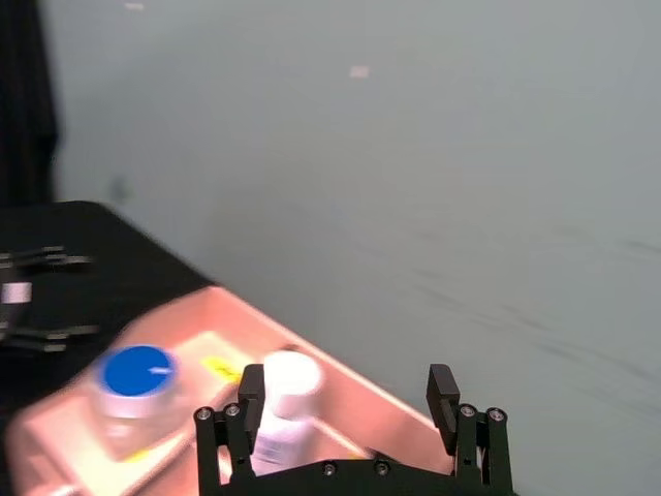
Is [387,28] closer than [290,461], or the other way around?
[290,461]

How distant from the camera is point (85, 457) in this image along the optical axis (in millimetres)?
282

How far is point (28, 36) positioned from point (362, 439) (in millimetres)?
957

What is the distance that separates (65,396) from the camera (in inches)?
12.36

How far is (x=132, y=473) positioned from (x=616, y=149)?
1.441 ft

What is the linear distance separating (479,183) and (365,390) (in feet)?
0.731

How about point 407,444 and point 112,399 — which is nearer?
point 112,399

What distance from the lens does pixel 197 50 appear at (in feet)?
1.906

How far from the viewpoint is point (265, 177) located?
1.839 ft

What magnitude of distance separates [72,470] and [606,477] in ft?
1.508

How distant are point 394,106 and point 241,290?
0.374 m

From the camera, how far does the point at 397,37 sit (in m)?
0.407

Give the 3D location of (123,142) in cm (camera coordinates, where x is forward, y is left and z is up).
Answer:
(75.3, 38.1, 19.8)

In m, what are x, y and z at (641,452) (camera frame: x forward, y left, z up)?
(0.364, -0.284, -0.184)

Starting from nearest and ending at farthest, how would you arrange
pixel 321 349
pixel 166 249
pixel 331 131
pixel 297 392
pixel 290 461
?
pixel 297 392 → pixel 290 461 → pixel 331 131 → pixel 321 349 → pixel 166 249

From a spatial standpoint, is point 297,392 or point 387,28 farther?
point 387,28

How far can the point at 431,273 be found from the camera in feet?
1.467

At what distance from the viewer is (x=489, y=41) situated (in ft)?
1.182

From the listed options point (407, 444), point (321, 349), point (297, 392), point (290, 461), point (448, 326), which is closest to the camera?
point (297, 392)

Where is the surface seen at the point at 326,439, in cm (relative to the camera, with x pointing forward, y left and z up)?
(29.7, 0.1, -14.1)

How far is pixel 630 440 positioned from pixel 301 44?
52.8 cm

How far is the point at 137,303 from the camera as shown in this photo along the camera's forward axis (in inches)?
22.85

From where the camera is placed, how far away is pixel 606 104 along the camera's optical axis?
1.054 feet
